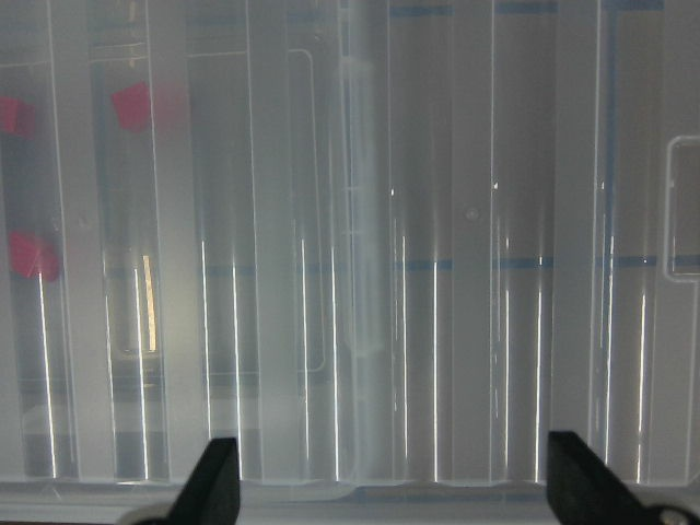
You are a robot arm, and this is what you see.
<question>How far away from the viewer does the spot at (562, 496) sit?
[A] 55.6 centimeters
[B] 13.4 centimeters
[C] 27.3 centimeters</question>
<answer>B</answer>
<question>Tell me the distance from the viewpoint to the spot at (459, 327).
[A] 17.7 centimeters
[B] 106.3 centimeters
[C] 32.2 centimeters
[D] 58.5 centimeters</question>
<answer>C</answer>
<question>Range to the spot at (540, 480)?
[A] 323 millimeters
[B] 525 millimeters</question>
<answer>A</answer>
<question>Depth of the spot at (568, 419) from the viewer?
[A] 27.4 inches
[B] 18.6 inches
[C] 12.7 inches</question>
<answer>C</answer>
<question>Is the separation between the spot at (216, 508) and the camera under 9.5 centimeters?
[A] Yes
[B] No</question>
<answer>B</answer>
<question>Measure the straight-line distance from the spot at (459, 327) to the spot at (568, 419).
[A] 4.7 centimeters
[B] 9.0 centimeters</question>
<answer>B</answer>
